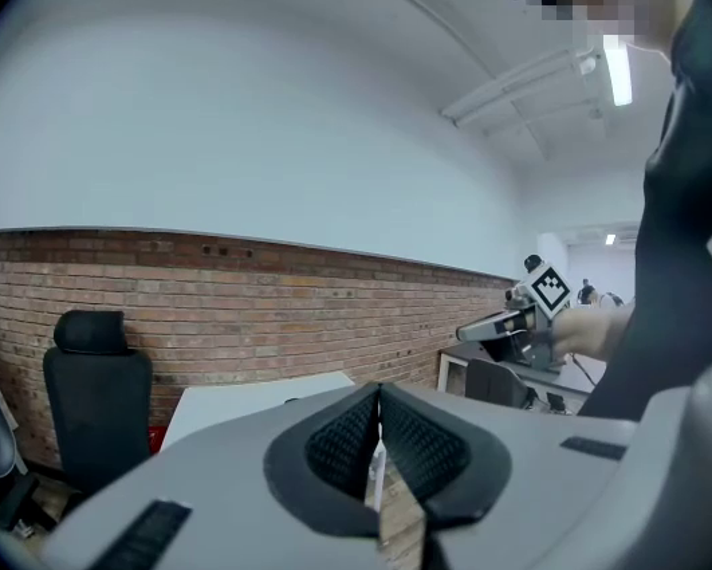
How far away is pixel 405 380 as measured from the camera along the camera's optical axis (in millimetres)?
1409

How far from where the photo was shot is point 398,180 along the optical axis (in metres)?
1.138

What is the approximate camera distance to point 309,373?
105.4cm

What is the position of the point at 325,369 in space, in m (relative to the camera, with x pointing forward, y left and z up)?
(1.098, 0.179, -0.480)

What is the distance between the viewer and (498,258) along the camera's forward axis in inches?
71.51

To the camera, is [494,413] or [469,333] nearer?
[494,413]

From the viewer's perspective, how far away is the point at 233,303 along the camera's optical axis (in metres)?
0.876

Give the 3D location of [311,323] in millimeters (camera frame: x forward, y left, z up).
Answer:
(1062, 237, -207)

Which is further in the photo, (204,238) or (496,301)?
(496,301)

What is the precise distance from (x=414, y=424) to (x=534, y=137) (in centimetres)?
302.3

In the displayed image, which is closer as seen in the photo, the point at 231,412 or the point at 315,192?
the point at 231,412

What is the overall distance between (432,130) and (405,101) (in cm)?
30.8

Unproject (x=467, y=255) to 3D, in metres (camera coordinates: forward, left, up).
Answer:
(1.508, -0.908, 0.245)

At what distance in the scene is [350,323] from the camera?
1176 mm

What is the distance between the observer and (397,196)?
1.136 metres

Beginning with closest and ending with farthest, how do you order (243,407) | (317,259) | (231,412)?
(231,412), (243,407), (317,259)

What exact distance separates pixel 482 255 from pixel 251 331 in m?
1.866

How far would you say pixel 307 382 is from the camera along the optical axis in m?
0.979

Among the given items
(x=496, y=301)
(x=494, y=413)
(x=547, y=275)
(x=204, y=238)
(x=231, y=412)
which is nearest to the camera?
(x=494, y=413)

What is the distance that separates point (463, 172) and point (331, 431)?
1991mm

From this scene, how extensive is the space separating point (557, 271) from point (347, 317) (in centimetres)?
102.5

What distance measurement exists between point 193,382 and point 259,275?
0.612 meters

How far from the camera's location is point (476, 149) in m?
1.631
